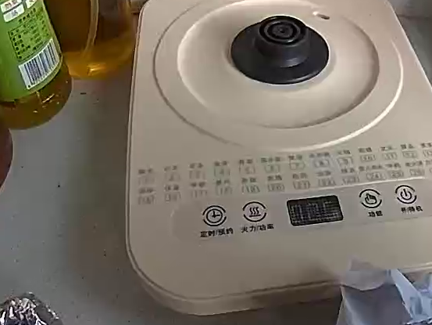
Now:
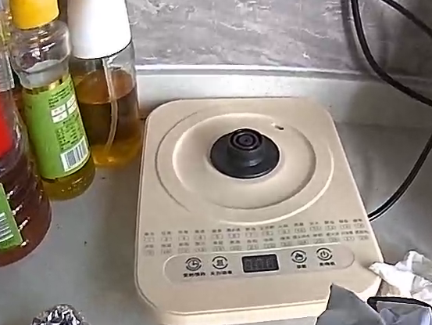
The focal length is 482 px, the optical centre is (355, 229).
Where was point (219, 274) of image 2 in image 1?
[253, 229]
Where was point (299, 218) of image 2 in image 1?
[365, 141]
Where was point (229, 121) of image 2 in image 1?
[256, 8]
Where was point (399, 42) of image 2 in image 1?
out of view
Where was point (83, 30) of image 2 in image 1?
out of view
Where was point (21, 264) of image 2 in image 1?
out of view
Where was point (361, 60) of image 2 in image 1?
out of view
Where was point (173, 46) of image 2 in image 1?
out of view
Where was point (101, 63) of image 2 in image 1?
out of view
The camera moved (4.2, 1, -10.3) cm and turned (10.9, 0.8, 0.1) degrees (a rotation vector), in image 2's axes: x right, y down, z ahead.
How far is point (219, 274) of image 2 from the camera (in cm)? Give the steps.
Same point in image 1: (253, 229)
Lens distortion: too large to triangulate
Estimated depth ~ 29.9 cm
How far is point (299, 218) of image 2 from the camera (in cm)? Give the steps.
Same point in image 1: (365, 141)
Lens distortion: small
With the camera's turn undone = (365, 141) rotated by (-10.9, -0.8, -0.1) degrees = (358, 234)
Parallax in x = 358 - 299 = 59 px
Pixels from centre = 358 - 355 = 3 px
Depth = (focal length * move right - pixels from centre * move ahead) / parallax = (482 * 4.2 - 3 * (-10.3)) / 59 = (2024.4 - (-30.9)) / 59 = 2055.3 / 59 = 34.8 cm
